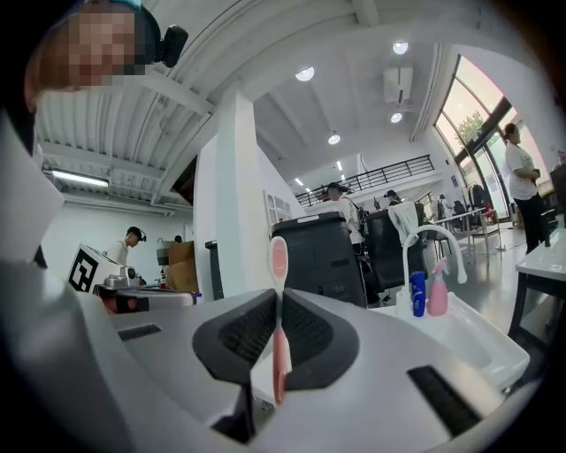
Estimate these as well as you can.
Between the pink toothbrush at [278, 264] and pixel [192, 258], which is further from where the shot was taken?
Pixel [192, 258] is more distant.
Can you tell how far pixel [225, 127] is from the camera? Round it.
The camera is 33 in from pixel [225, 127].
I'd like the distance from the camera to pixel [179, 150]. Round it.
I'd estimate 58 in.
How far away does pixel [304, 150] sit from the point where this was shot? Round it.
Roughly 239 in.
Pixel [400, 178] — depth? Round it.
It's about 169 in away.
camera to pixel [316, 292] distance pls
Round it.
Looks like 30 in.
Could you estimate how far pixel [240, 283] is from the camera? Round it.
Estimated at 24 in.
